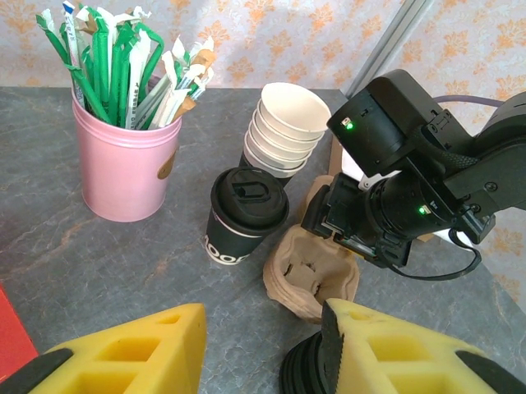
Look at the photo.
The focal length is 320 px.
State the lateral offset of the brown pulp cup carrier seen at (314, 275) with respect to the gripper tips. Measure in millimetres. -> I'd say 67 mm to the right.
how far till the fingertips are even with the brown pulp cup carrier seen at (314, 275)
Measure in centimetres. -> It's 27 cm.
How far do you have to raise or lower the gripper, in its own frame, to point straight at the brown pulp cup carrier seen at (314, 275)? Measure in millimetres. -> It's 201 mm down in the gripper's frame.
